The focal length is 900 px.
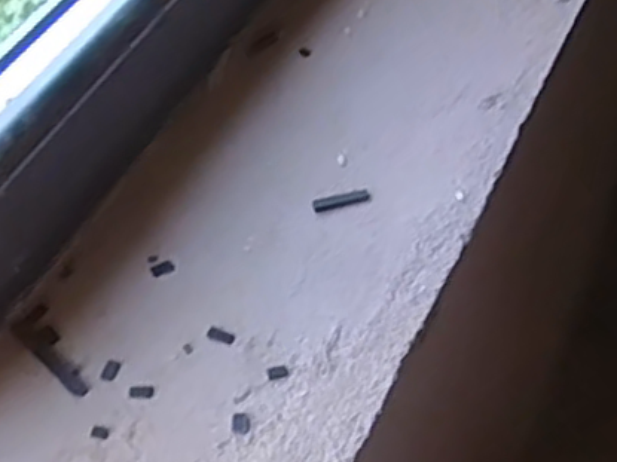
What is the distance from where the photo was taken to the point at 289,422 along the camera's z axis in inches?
19.92

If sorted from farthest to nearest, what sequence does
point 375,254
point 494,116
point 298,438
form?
point 494,116 > point 375,254 > point 298,438

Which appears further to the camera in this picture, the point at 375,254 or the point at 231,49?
the point at 231,49

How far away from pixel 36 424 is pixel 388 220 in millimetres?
254

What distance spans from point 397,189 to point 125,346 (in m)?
0.211

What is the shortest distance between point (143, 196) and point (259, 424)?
199mm

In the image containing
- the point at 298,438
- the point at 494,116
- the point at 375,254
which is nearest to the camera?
the point at 298,438

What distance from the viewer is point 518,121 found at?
66.1 cm

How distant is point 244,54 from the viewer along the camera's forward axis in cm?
71.8

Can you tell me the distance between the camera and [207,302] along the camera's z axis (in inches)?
22.34

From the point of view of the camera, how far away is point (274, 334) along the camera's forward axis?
548 mm

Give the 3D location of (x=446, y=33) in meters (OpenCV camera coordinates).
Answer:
(0.111, -0.157, 0.735)

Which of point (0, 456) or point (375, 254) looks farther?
point (375, 254)

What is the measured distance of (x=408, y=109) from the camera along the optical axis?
685 mm

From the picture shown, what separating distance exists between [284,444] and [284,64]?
1.086 feet

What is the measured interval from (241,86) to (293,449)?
1.014 ft

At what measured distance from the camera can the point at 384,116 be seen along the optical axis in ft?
2.239

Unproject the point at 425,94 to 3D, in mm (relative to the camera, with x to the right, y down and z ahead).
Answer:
(89, -103, 695)

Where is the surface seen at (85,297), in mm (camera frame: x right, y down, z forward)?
(-140, 43, 575)

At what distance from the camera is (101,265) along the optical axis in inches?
23.33

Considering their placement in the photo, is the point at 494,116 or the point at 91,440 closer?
the point at 91,440

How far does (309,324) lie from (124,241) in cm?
14.2

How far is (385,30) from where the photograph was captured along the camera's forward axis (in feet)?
2.443
